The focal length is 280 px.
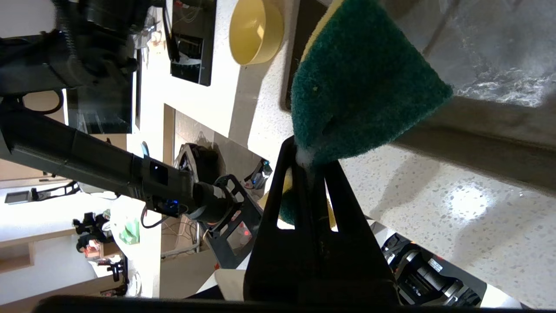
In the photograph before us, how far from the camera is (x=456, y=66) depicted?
17.39 inches

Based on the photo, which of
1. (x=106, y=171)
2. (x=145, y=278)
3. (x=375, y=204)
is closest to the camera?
(x=375, y=204)

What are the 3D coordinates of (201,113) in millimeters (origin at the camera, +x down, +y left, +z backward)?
(-120, 208, -758)

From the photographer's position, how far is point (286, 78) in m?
0.48

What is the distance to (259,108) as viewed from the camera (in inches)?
21.23

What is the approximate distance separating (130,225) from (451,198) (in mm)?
1572

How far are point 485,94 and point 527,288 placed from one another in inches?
11.34

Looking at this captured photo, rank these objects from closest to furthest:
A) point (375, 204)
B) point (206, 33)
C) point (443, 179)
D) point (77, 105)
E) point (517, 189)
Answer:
point (517, 189)
point (443, 179)
point (375, 204)
point (206, 33)
point (77, 105)

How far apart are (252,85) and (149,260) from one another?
1242 mm

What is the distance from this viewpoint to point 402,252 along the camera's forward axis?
1.00 metres

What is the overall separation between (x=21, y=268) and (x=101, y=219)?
134.55 inches

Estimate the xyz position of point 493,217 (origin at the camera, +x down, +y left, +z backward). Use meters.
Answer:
(0.054, -0.197, -0.254)

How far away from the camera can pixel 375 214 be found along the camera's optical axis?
0.35 meters

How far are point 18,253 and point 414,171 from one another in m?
5.50

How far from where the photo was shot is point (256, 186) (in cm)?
199.9

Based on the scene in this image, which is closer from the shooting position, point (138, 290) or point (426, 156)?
point (426, 156)

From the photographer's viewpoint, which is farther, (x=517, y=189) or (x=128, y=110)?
(x=128, y=110)

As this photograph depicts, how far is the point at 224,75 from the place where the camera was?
0.64 metres

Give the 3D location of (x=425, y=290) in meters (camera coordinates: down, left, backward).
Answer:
(0.438, -0.487, -0.919)

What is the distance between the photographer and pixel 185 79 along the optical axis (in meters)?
0.83

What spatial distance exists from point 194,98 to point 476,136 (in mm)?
668

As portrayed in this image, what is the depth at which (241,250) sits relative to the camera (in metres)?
0.61

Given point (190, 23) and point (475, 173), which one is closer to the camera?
point (475, 173)
